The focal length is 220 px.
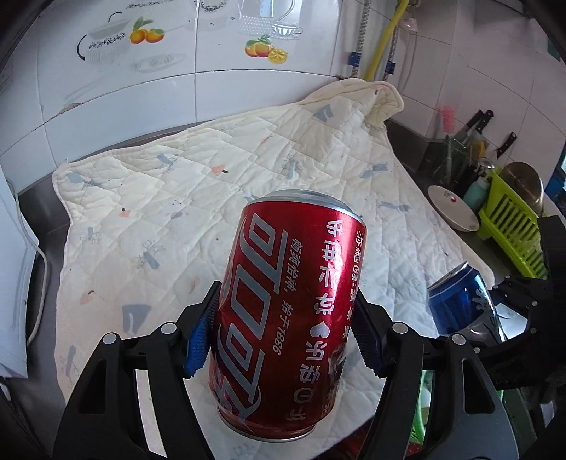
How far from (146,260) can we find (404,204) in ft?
1.677

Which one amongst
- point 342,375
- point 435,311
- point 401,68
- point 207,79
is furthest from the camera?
point 401,68

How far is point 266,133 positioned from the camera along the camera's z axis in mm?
436

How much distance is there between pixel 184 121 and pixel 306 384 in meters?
0.450

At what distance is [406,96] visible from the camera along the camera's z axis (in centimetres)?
55.6

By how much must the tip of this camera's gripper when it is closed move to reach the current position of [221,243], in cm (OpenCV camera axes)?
(-9.4, -1.3, 18.3)

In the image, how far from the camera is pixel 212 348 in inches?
3.21

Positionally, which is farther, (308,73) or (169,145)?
(308,73)

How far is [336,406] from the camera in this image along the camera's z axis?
0.173 meters

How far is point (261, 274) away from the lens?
79mm

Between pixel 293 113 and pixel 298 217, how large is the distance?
0.436 meters

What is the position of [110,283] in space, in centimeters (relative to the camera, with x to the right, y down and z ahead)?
(-25.0, 7.8, 23.1)

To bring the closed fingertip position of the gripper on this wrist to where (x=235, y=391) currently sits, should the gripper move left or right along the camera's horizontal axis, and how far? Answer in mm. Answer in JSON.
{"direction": "left", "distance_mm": 18}

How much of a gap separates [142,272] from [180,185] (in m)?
0.193

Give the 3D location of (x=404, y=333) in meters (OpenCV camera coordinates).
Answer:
(0.045, 0.039, 0.067)

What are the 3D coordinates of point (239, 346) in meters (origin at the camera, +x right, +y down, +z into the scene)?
(-0.017, 0.044, 0.071)

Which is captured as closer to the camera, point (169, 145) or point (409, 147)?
point (169, 145)

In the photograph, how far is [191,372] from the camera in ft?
0.203

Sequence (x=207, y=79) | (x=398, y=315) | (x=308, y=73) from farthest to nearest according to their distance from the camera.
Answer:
(x=308, y=73)
(x=207, y=79)
(x=398, y=315)

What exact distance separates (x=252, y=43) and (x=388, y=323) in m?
0.478

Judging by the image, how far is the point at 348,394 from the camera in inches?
7.19

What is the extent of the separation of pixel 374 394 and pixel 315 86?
59.9 centimetres

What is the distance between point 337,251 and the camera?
0.079 meters

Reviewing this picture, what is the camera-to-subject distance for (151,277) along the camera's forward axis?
253 mm

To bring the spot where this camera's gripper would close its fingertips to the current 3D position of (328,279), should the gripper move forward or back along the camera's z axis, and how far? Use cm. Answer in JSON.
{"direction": "back", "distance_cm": 5.5}

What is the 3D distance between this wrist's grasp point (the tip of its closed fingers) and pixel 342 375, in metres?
0.161

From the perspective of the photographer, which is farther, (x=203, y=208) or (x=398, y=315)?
(x=203, y=208)
